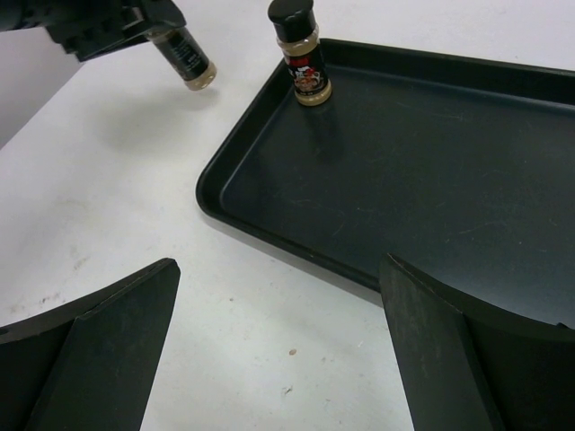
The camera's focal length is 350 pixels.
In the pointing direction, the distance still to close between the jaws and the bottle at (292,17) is 24 centimetres.
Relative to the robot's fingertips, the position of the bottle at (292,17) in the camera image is higher.
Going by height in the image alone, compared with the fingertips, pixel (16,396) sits lower.
